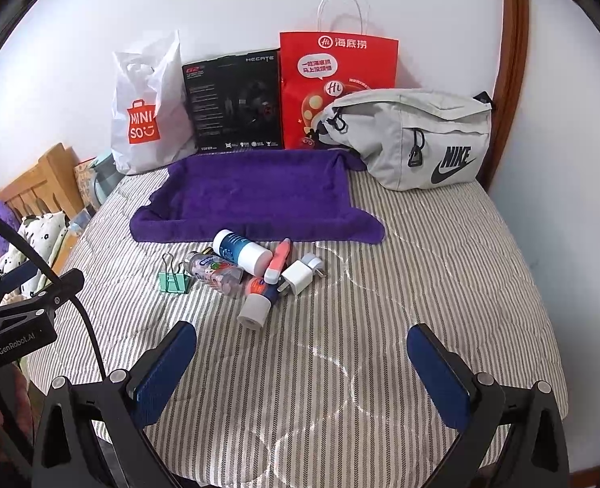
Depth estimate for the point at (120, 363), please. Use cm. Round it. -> Approximately 22 cm.
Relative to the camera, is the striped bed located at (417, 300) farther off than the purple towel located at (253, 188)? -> No.
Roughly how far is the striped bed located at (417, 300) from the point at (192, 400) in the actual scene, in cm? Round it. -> Approximately 29 cm.
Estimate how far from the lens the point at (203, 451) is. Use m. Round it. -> Approximately 0.17 m.
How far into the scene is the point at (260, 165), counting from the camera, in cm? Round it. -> Approximately 47 cm.
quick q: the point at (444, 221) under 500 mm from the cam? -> Yes.
